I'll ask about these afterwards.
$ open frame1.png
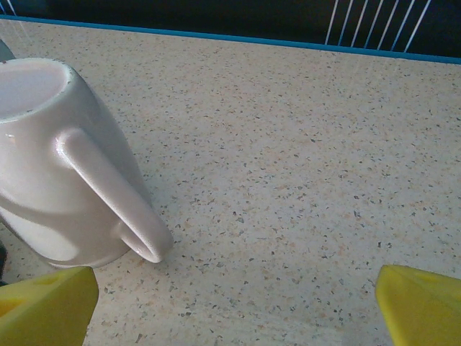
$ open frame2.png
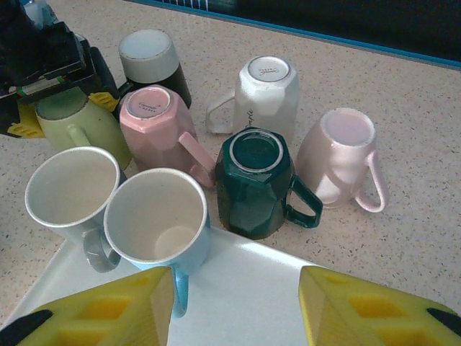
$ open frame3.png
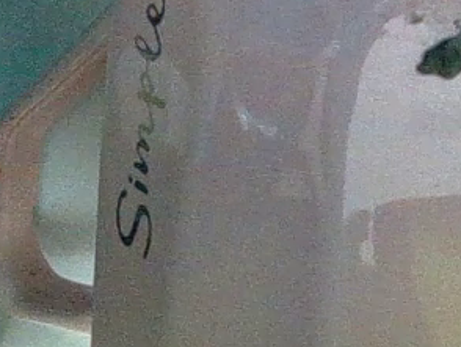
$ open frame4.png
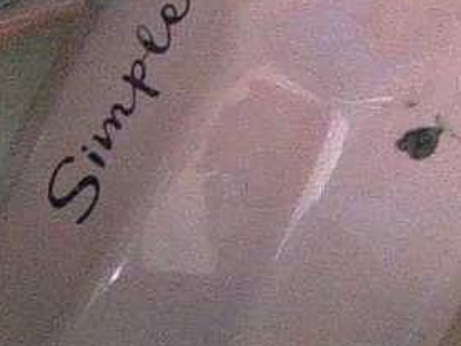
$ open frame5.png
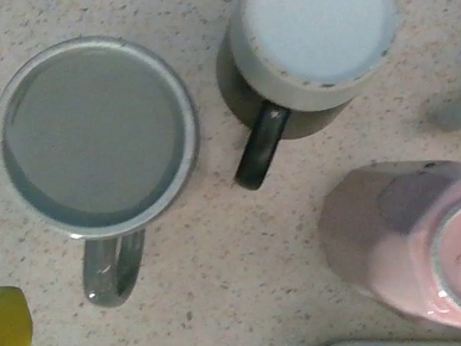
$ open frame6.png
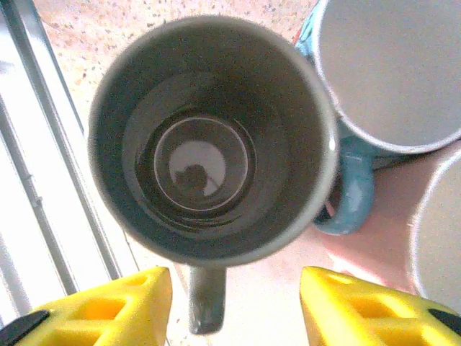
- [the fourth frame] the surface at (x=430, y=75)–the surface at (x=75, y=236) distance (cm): 4.7
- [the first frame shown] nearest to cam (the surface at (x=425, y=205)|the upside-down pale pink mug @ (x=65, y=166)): upside-down pale pink mug @ (x=65, y=166)
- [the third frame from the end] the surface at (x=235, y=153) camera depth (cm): 7.8
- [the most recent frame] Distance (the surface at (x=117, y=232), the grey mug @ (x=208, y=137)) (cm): 8.9
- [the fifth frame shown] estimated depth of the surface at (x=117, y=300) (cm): 21.5
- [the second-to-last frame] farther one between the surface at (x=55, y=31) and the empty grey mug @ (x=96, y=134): surface at (x=55, y=31)
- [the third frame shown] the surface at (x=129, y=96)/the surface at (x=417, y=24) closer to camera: surface at (x=417, y=24)
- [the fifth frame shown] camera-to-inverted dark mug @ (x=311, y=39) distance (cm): 18.8
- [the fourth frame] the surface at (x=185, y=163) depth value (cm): 7.7
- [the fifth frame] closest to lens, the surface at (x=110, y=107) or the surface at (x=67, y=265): surface at (x=110, y=107)
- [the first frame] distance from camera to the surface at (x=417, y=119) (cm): 27.6
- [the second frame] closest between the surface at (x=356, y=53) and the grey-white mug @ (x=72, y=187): grey-white mug @ (x=72, y=187)
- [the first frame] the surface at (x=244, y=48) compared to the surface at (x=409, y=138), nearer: surface at (x=409, y=138)
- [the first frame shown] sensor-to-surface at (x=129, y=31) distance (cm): 41.9
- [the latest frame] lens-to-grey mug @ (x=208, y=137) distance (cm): 19.4
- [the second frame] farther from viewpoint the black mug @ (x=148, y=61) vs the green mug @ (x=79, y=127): black mug
